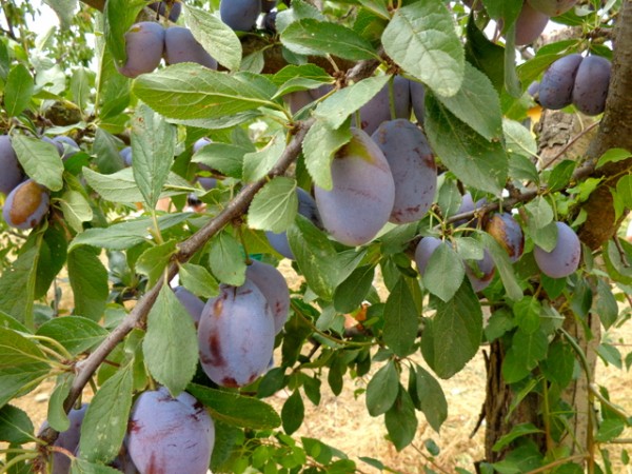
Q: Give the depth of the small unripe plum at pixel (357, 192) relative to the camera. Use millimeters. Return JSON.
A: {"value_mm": 371}
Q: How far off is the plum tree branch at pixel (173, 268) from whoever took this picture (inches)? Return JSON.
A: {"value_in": 15.8}
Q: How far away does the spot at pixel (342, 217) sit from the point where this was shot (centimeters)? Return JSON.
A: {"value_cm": 38.0}
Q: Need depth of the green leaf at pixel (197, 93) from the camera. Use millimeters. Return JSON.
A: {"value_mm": 380}
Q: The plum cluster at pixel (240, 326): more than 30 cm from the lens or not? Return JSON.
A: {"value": true}
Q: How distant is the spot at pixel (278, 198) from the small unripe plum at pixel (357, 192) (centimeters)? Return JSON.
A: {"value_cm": 3.8}
